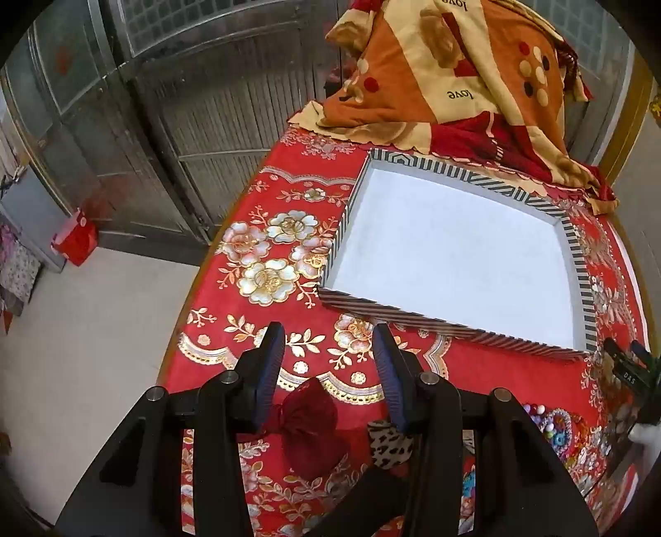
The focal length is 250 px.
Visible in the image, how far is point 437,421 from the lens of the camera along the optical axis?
0.188 ft

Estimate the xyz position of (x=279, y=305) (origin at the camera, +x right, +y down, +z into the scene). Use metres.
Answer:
(-0.047, 0.036, 0.250)

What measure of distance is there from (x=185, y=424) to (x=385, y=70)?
536mm

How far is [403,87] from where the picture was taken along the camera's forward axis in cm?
36.7

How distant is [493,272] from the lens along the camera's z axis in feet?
0.820

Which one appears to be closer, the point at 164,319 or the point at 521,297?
the point at 521,297

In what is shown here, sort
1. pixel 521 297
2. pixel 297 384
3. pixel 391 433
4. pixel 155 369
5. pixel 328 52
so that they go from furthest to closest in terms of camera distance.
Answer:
1. pixel 155 369
2. pixel 328 52
3. pixel 521 297
4. pixel 297 384
5. pixel 391 433

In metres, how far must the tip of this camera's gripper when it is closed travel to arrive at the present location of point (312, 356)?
0.101

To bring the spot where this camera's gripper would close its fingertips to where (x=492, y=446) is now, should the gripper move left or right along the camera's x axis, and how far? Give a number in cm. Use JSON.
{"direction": "right", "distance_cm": 4.9}

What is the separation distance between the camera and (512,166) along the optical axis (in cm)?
35.1

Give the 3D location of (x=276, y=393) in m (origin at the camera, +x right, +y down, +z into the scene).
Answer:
(-0.045, 0.110, 0.204)

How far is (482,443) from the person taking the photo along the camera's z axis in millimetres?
57

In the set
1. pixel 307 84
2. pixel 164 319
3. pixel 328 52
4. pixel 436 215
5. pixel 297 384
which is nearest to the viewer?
pixel 297 384

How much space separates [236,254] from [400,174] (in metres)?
0.248

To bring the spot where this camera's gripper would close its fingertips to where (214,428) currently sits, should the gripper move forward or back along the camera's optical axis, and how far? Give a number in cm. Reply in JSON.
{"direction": "back", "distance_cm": 7.6}

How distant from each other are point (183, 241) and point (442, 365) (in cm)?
152.7

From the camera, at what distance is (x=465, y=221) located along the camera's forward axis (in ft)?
0.954

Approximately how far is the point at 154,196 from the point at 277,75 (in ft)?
2.824

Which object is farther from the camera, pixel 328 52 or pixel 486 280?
pixel 328 52

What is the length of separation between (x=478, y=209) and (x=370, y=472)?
334 mm

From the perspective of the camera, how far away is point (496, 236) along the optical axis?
276 mm

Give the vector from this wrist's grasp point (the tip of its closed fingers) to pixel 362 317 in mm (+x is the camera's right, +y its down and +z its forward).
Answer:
(34, 10, 108)

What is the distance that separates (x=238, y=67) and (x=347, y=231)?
2.153 feet

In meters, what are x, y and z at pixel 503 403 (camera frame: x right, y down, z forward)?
(0.058, 0.044, 0.060)

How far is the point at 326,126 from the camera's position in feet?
1.397

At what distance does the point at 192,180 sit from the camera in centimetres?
97.7
